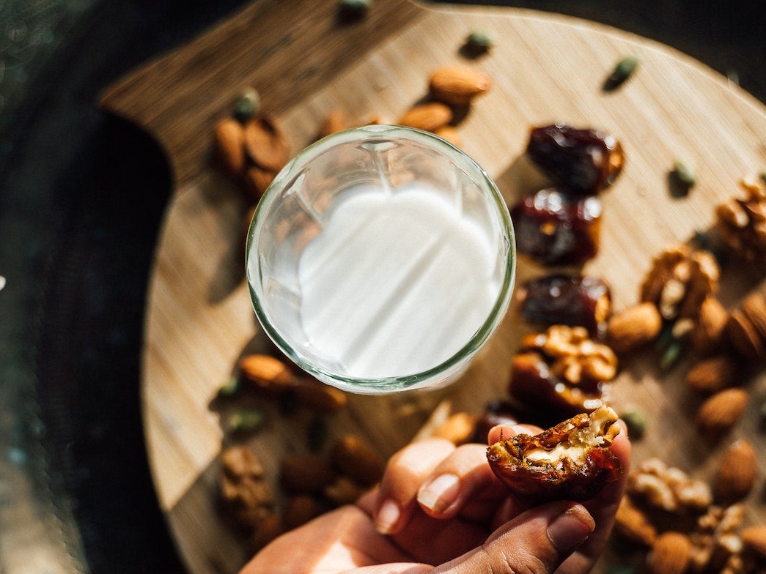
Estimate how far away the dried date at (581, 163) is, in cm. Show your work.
Edge pixels: (527, 152), (623, 152)
Physical size ≈ 3.7 cm
Apparent size = 623 - 527 = 96 px
Focal length ≈ 1120 px
Depth = focal length * physical size / apparent size = 1120 * 3.7 / 96 = 43.2 cm
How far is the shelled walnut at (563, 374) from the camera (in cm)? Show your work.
Edge pixels: (510, 369), (617, 369)
Physical size ≈ 4.0 cm
Apparent size = 617 - 510 = 107 px
Depth = focal length * physical size / apparent size = 1120 * 4.0 / 107 = 41.9 cm
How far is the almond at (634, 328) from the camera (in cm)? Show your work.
Edge pixels: (606, 342), (660, 315)
Physical size ≈ 2.3 cm
Apparent size = sqrt((660 - 606)^2 + (342 - 315)^2) = 60 px
Depth = focal length * physical size / apparent size = 1120 * 2.3 / 60 = 42.9 cm
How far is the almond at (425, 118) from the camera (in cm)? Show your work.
Edge pixels: (406, 111), (451, 121)
Physical size ≈ 1.8 cm
Apparent size = sqrt((451 - 406)^2 + (121 - 111)^2) = 46 px
Depth = focal length * physical size / apparent size = 1120 * 1.8 / 46 = 43.8 cm
